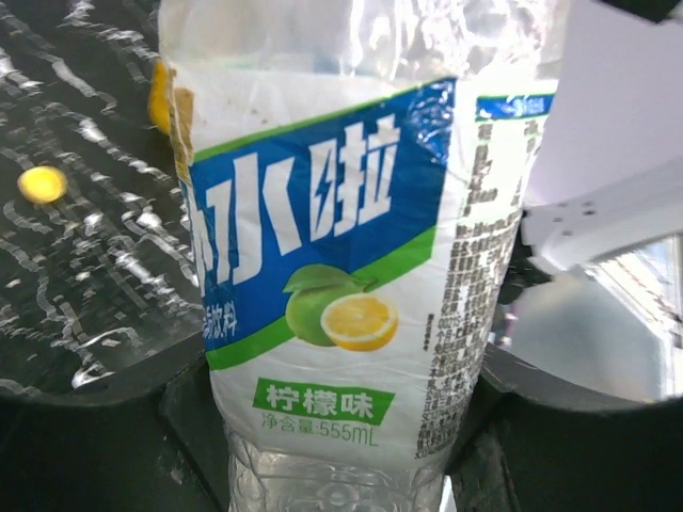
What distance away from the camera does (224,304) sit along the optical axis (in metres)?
0.071

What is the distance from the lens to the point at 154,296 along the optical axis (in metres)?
0.386

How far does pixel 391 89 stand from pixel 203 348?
74 millimetres

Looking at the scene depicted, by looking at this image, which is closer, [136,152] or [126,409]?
[126,409]

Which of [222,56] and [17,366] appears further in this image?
[17,366]

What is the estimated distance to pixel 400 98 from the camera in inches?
2.14

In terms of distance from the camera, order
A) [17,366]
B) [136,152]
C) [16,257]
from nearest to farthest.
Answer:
1. [17,366]
2. [16,257]
3. [136,152]

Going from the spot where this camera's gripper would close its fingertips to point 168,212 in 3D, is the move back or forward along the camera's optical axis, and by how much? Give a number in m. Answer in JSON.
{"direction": "forward", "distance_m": 0.275}

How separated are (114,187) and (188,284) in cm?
12.1

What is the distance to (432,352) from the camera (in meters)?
0.070

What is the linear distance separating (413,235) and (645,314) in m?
0.950

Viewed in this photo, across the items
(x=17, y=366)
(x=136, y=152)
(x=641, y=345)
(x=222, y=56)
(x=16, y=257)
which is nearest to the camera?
(x=222, y=56)

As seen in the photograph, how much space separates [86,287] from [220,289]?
0.356 m

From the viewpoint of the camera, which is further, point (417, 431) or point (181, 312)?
point (181, 312)

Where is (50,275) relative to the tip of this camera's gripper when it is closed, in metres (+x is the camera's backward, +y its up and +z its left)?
(-0.203, 0.006, 0.248)

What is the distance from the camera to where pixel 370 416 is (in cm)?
7.7

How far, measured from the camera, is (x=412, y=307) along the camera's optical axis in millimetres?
66

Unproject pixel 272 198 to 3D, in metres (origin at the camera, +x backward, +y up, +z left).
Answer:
(-0.062, 0.009, 0.010)

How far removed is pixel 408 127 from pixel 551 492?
58mm

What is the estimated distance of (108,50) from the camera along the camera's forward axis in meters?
0.463

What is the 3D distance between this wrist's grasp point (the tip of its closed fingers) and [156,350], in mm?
282

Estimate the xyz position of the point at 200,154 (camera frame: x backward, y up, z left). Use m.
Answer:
(-0.063, 0.016, 0.022)

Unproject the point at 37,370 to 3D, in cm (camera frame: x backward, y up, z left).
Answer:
(-32.3, -8.7, 24.0)

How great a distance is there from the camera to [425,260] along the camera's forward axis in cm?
6.3

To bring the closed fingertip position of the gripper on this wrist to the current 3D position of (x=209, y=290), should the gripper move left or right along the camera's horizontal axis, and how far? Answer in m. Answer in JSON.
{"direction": "left", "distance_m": 0.021}

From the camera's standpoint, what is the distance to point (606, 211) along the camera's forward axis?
0.386 metres

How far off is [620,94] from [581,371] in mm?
426
